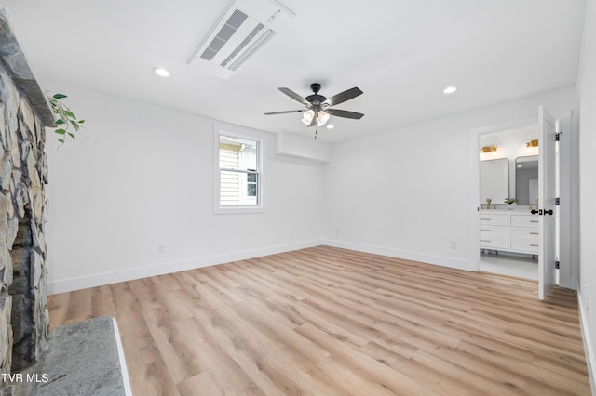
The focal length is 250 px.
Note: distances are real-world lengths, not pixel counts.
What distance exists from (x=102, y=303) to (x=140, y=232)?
109 cm

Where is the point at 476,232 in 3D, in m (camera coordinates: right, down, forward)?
(2.71, 0.53, 3.75)

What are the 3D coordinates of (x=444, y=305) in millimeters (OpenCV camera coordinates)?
(1512, 1109, 2545)

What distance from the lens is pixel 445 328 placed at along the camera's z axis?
209cm

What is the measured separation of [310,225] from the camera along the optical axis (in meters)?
5.81

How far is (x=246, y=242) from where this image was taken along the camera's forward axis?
462 centimetres

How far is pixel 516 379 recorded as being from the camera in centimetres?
149

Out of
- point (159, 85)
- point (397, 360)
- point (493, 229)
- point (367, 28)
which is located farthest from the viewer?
point (493, 229)

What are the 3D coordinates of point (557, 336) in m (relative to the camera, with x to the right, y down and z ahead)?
(2.06, 1.10, 1.96)

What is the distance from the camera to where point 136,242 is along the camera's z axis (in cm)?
344

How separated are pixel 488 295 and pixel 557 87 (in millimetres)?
2733

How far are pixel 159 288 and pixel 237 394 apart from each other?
2.13 meters

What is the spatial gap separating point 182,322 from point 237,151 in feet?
10.7

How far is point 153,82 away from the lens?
2922mm

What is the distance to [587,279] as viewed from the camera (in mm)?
1856

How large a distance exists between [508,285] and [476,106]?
253 centimetres

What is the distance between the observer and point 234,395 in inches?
54.3

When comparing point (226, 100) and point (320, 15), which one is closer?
point (320, 15)

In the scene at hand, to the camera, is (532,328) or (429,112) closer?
(532,328)

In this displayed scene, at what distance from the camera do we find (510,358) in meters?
1.69

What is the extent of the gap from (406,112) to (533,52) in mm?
1624

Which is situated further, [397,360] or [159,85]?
[159,85]

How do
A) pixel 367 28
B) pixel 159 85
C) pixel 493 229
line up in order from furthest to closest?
pixel 493 229
pixel 159 85
pixel 367 28
